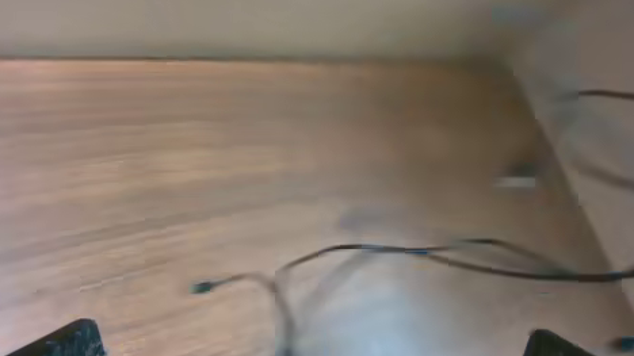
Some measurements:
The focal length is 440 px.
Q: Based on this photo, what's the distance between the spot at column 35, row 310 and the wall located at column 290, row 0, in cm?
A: 47.2 cm.
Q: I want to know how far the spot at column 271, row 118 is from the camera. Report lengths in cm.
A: 64.0 cm.
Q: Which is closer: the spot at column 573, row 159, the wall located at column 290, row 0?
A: The wall located at column 290, row 0.
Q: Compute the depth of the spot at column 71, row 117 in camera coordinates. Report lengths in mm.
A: 512 mm.
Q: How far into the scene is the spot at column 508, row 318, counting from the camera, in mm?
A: 690 mm.
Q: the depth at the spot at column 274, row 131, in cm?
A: 63.4 cm.
